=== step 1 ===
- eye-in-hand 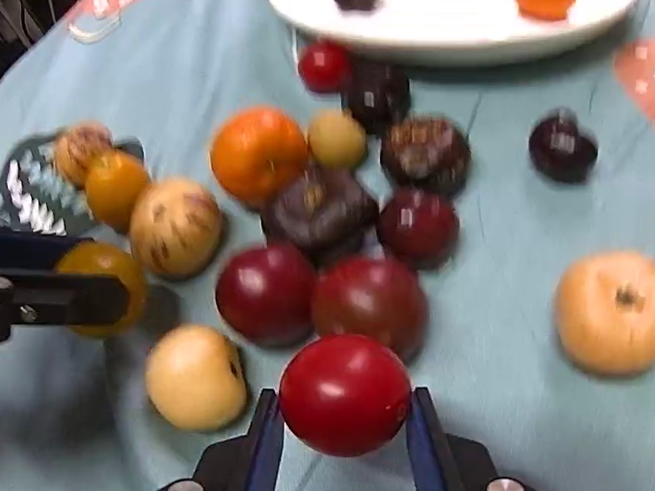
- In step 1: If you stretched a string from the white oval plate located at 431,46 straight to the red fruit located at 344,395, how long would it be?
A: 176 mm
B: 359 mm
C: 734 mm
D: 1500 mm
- A
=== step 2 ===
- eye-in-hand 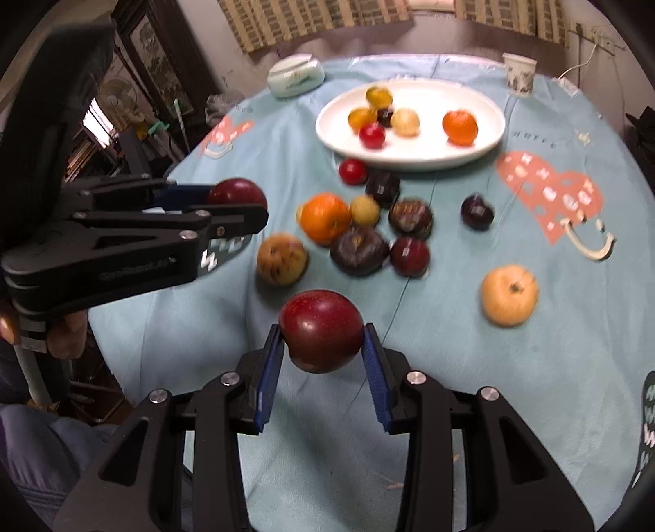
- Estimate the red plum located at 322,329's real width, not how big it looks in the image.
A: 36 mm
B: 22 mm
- A
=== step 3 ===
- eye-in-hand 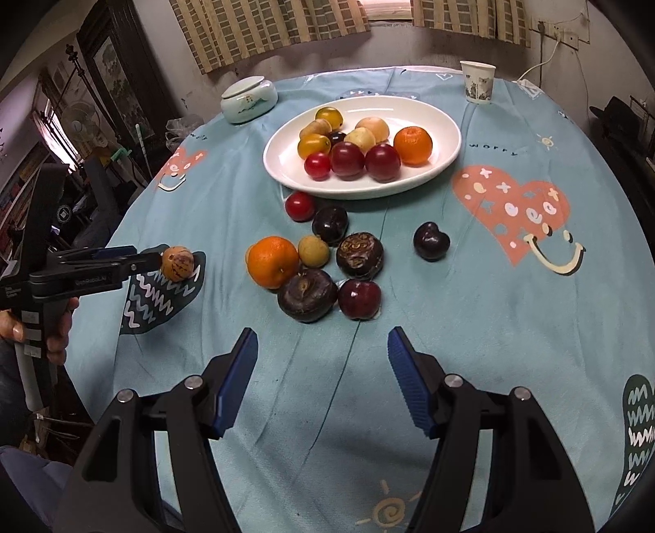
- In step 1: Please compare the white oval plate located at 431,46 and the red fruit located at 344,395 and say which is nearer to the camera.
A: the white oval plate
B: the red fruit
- B
